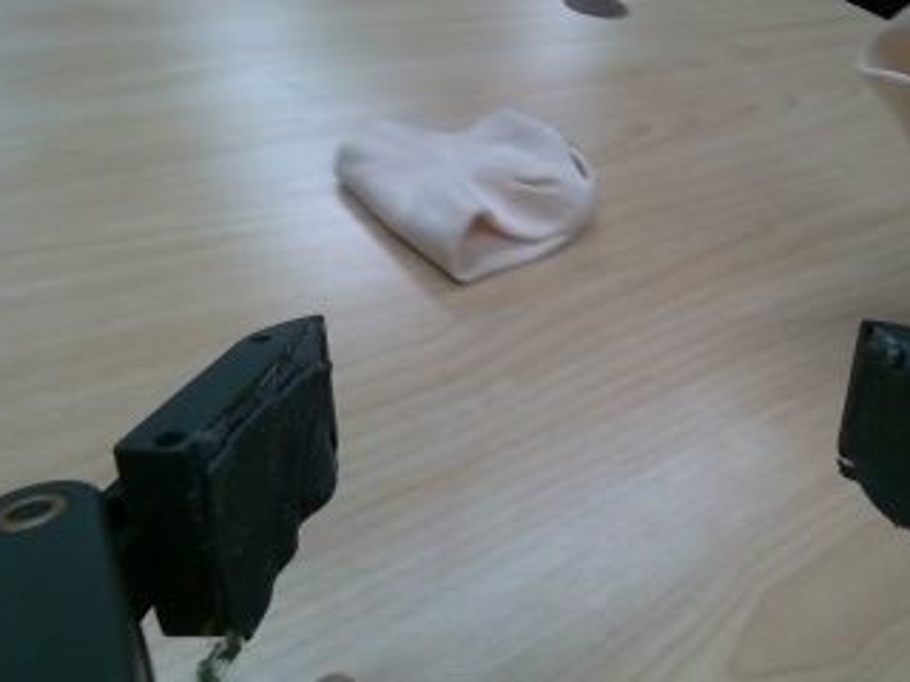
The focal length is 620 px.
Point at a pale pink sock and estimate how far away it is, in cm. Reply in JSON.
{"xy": [476, 191], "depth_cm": 23.7}
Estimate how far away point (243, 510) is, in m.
0.070
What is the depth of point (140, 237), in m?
0.222
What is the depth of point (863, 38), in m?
0.480
